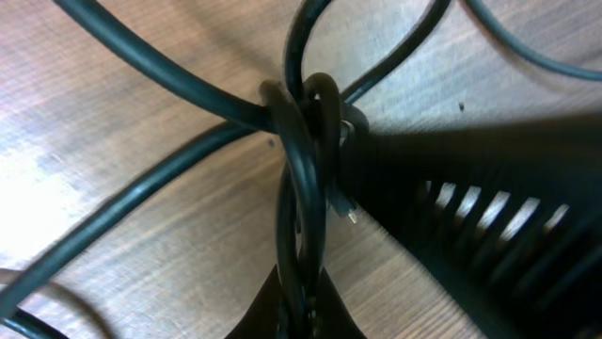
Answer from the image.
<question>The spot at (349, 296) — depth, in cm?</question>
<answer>I'd estimate 16.1 centimetres.</answer>
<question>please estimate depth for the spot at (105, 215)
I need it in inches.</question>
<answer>4.6 inches, roughly.</answer>
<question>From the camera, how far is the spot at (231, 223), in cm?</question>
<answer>Somewhere near 13.4 centimetres.</answer>
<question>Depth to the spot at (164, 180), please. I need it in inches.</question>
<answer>Its depth is about 4.8 inches.</answer>
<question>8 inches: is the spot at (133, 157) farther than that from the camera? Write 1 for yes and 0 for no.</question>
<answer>0</answer>
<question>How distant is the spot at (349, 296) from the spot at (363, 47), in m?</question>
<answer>Around 0.126 metres.</answer>
